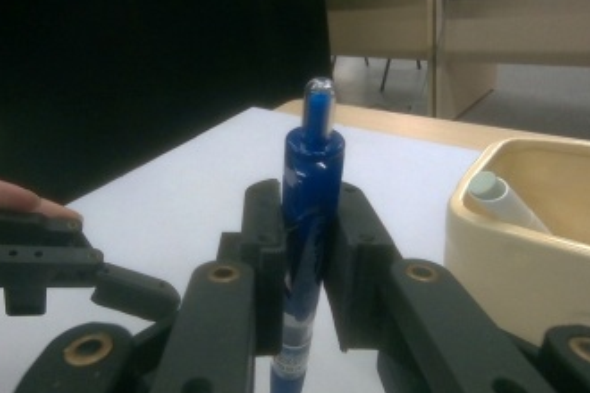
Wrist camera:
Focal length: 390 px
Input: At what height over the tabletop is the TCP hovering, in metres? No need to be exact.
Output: 0.15 metres.
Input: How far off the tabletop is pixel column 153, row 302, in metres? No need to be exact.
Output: 0.09 metres.
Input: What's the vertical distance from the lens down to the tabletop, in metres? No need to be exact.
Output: 0.22 metres.
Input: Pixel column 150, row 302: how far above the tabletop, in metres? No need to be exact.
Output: 0.09 metres.
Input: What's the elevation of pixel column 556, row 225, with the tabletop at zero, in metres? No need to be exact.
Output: 0.06 metres.
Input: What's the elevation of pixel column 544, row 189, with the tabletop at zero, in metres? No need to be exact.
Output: 0.08 metres.
